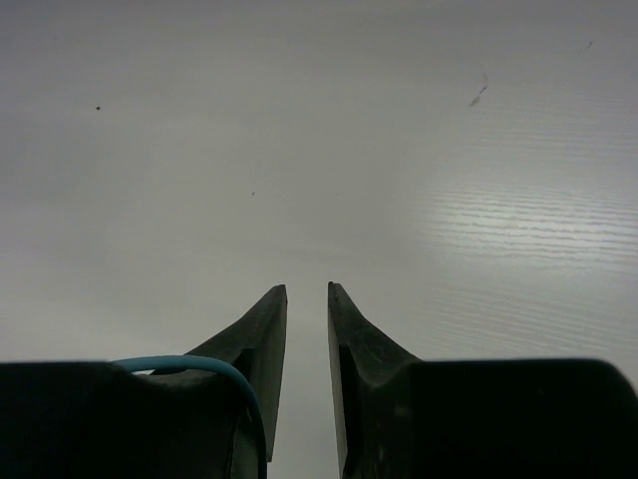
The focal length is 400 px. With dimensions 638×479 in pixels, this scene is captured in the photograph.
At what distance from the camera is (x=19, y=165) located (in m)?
0.412

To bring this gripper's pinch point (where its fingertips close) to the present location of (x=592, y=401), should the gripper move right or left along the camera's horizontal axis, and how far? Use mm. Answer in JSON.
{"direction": "right", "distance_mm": 27}

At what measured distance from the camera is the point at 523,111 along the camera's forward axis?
10.87 inches

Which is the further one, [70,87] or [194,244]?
[70,87]

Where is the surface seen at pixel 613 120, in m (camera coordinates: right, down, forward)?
(0.195, -0.081, 0.259)

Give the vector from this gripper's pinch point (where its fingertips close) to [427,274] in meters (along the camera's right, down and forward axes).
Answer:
(0.081, 0.004, 0.131)

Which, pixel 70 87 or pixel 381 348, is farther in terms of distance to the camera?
pixel 70 87

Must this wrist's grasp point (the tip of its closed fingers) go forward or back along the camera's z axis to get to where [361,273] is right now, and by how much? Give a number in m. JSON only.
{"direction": "forward", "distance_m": 0.144}

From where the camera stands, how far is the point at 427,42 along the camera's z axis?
30.3 centimetres

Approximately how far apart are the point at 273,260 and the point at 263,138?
105mm

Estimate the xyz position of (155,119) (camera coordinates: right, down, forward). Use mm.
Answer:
(-156, -116, 369)

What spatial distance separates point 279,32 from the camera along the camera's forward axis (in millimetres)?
343

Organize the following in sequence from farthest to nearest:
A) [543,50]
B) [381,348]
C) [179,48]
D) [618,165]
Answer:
[179,48], [543,50], [618,165], [381,348]

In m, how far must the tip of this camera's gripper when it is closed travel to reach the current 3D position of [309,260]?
0.157

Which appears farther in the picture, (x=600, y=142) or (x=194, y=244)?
(x=194, y=244)

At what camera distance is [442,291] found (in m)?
0.276

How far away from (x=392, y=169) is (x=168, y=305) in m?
0.218

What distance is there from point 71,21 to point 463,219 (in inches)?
17.86

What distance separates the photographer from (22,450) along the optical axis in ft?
0.097

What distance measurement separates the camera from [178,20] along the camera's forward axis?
14.85 inches

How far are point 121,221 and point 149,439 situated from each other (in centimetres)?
36.0

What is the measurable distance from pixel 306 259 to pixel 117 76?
10.86 inches

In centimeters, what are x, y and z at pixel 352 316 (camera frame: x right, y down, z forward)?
(0.9, 2.0, 10.8)

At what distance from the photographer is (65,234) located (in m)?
0.381

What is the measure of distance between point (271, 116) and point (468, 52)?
16.1cm

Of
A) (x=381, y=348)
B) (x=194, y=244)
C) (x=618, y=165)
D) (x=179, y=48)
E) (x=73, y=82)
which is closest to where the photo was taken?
(x=381, y=348)

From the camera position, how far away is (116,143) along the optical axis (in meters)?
0.378
